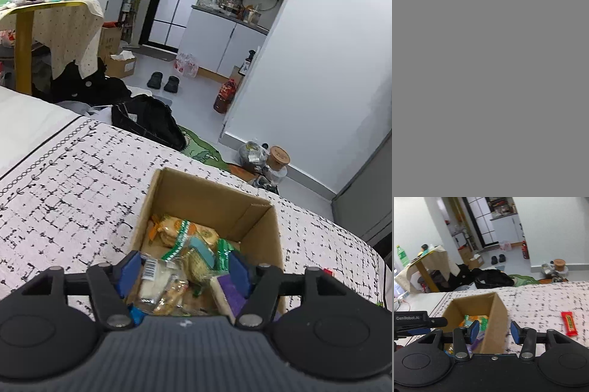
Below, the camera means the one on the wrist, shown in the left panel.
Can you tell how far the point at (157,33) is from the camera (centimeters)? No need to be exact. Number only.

238

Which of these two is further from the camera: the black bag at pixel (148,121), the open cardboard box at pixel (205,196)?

black bag

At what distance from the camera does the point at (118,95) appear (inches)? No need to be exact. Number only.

47

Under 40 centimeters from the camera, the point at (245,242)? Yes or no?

yes

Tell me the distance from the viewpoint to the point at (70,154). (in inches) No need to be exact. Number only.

14

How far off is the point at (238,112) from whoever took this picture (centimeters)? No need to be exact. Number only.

124

